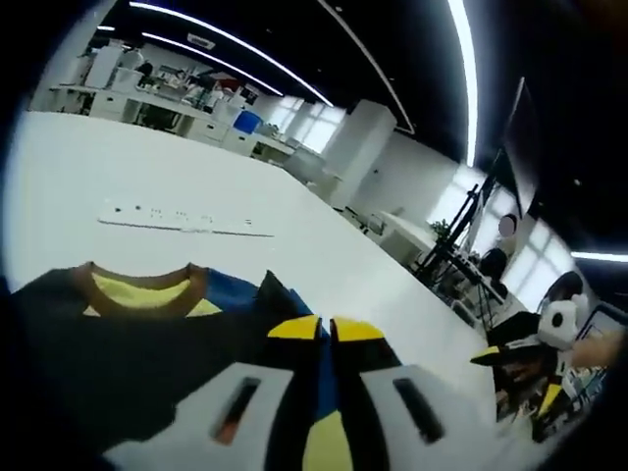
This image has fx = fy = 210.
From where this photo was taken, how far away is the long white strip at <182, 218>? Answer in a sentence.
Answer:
The z-distance from the camera to the long white strip at <182, 218> is 25.1 cm.
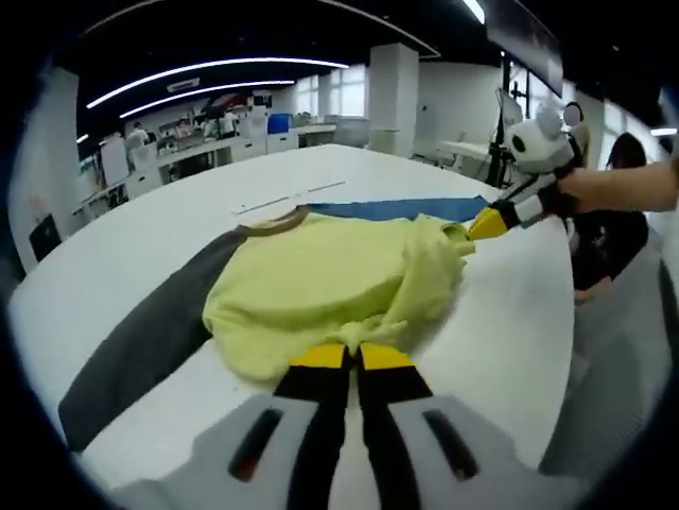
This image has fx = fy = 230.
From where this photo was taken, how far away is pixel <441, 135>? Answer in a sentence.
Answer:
The z-distance from the camera to pixel <441, 135> is 445.6 cm.
